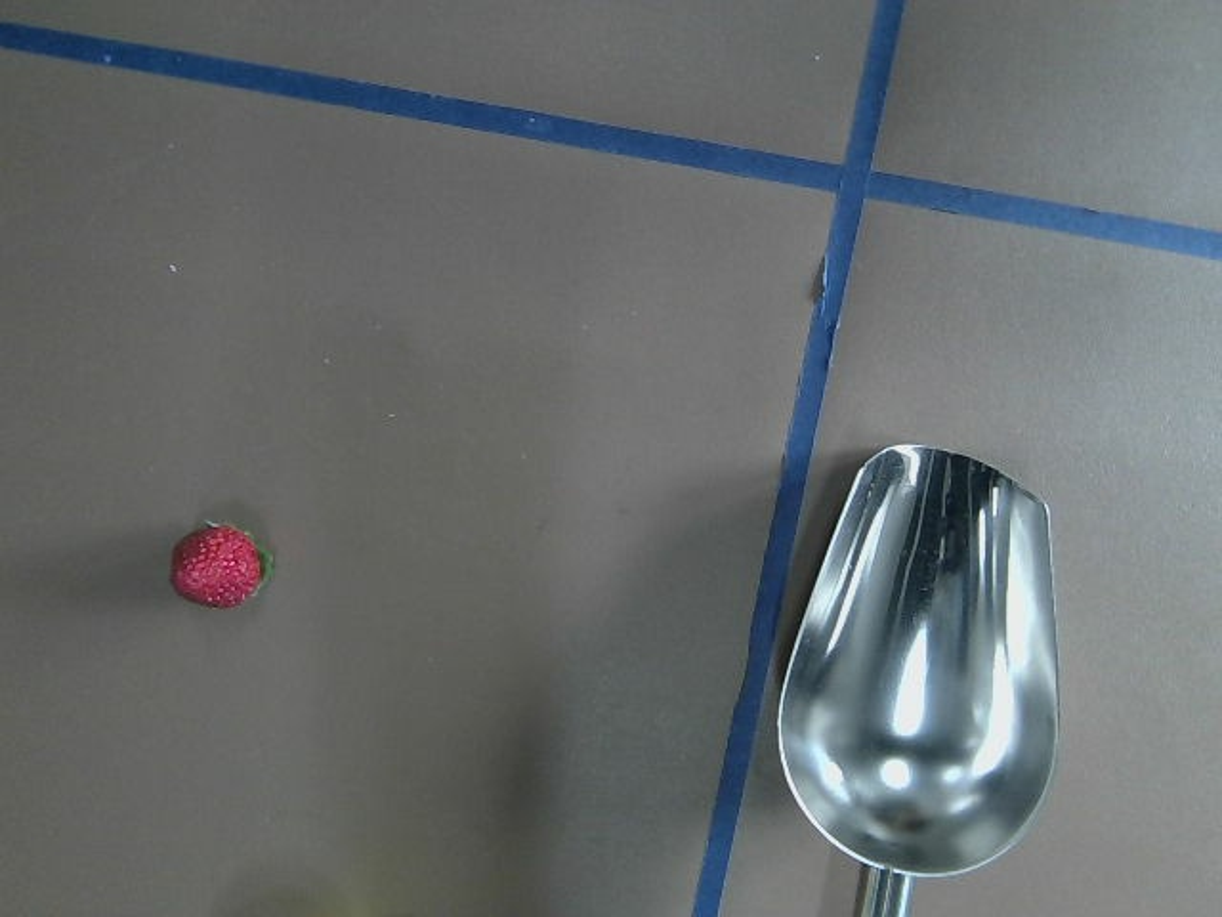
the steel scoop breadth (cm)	9.8
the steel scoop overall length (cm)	15.2
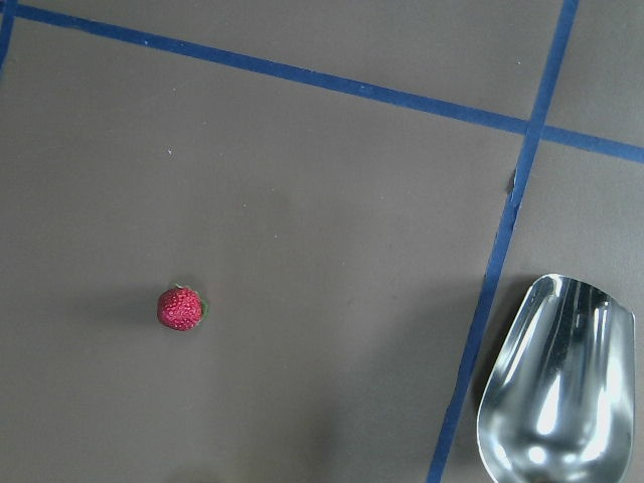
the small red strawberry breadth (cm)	3.4
